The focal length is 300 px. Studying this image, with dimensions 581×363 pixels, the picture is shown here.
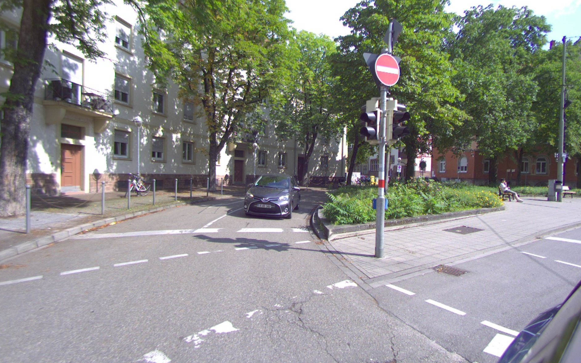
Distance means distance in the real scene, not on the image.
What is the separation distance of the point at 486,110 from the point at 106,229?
66.8 ft

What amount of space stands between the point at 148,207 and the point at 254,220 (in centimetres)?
447

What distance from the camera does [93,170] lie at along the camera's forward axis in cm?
1557

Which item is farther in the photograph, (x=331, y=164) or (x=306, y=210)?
(x=331, y=164)

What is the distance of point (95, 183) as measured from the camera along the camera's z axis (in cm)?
1569

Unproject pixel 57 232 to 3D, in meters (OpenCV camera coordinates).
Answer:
(-5.18, 1.08, 6.71)

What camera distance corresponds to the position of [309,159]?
36.2 metres

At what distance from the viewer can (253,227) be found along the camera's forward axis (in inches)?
326

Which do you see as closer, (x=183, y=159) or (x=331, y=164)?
(x=183, y=159)

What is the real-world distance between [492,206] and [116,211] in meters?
14.2

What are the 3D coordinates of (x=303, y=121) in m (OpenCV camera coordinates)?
(1.15, -5.36, 28.02)

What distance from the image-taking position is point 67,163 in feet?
47.1

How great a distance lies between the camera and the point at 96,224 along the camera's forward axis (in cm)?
820

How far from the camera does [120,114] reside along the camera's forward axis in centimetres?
1717

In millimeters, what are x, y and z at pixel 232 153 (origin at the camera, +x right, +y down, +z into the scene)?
(-5280, -2419, 27591)

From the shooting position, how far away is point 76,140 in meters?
14.5

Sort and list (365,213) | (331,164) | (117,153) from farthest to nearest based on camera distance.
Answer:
(331,164), (117,153), (365,213)

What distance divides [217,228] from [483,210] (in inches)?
406

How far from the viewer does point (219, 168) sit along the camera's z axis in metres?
26.2

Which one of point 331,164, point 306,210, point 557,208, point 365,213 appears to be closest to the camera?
point 365,213

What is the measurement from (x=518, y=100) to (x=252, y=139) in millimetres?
20232

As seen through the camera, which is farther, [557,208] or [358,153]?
[358,153]

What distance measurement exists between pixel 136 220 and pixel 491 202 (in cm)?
1359
